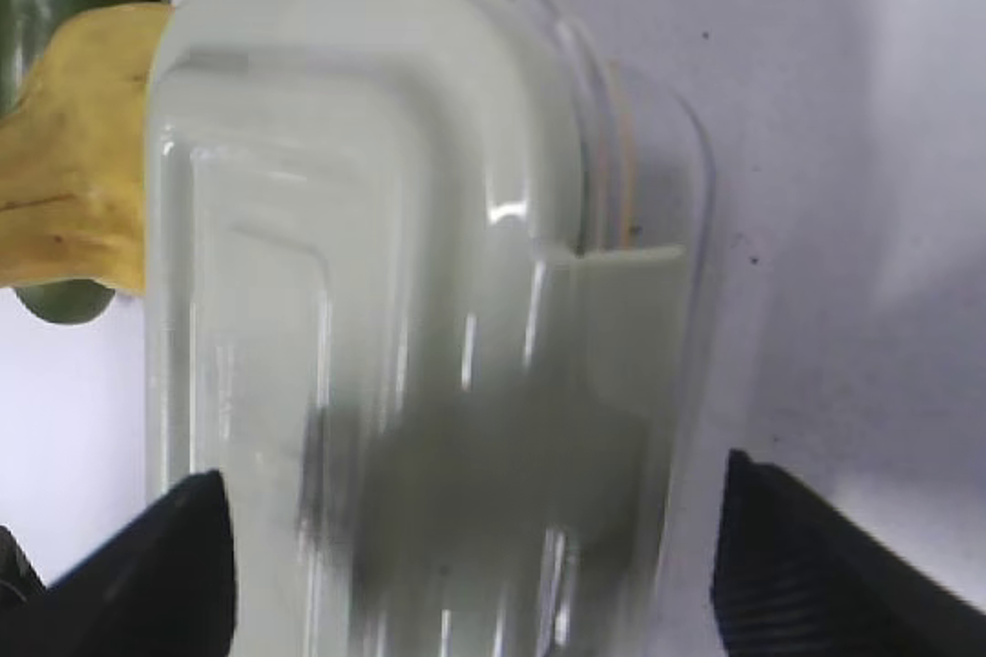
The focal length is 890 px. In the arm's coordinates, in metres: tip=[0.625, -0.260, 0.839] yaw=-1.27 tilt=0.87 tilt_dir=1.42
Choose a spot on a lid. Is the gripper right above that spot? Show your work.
Lid: at (428, 395)
Where the gripper would land: (477, 530)
Offset right in the picture ≈ 0.010 m, after correcting for the viewing angle (in raw pixels, the point is left of the landing spot)
Offset up in the picture ≈ 0.021 m
Picture right, in the arm's axes = (cos(yaw), sin(yaw)) = (cos(-1.27), sin(-1.27)) = (0.296, -0.955)
Picture up, in the arm's axes = (-sin(yaw), cos(yaw)) = (0.955, 0.296)
Move = offset right × picture right + offset up × picture up = 0.010 × (0.296, -0.955) + 0.021 × (0.955, 0.296) = (0.023, -0.003) m
Target = tip + move = (0.625, -0.260) + (0.023, -0.003) = (0.648, -0.263) m
Distance to move = √(0.023² + (-0.003)²) = 0.023 m
Lined up (within 0.02 m)? 0.023 ≥ 0.02, so no
